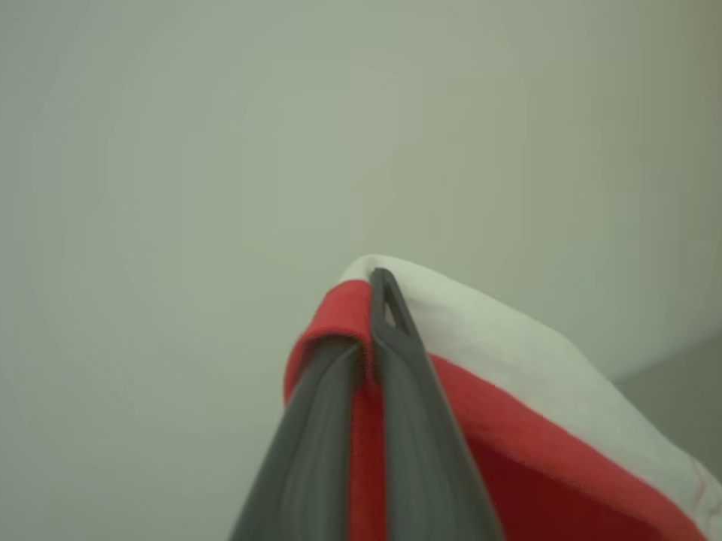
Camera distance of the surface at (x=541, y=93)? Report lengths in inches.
I'd say 23.5 in.

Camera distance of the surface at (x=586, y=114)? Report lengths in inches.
I'd say 24.2 in.

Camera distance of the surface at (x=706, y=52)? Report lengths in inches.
I'd say 26.0 in.

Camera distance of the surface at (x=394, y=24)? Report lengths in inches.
I'd say 19.5 in.

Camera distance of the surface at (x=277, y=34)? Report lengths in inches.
I'd say 17.8 in.

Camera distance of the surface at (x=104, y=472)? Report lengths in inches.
I'd say 21.4 in.

